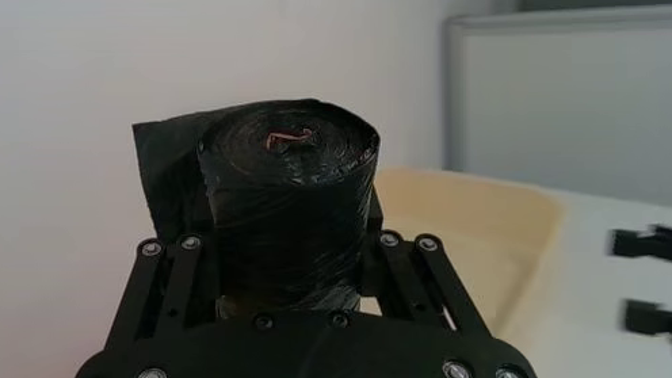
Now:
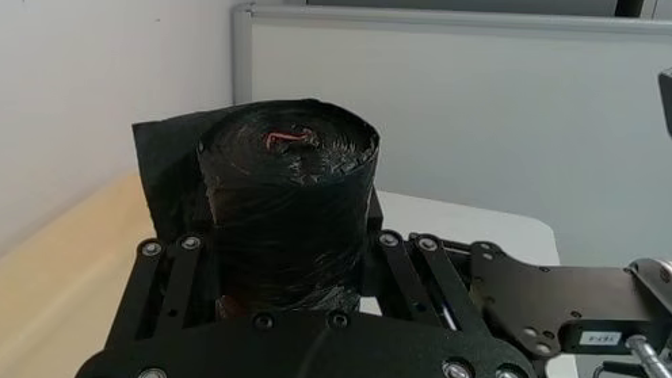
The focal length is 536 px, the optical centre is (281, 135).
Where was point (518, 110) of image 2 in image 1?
out of view
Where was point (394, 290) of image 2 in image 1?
on the gripper
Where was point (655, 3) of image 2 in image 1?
out of view
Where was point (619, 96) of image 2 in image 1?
out of view
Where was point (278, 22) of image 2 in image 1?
[494, 31]
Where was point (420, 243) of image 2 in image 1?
on the gripper
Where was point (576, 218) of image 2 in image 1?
out of view
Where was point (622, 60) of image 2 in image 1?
out of view
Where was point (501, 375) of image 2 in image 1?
on the gripper
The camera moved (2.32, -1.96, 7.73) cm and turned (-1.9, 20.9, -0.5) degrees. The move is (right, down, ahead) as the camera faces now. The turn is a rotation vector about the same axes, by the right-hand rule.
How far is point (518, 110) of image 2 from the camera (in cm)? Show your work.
Same point in image 1: out of view, so can't triangulate
Depth by eye ≈ 83.5 cm
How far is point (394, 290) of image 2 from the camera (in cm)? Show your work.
Same point in image 1: it moves with the camera, so can't triangulate
Depth by eye ≈ 14.6 cm
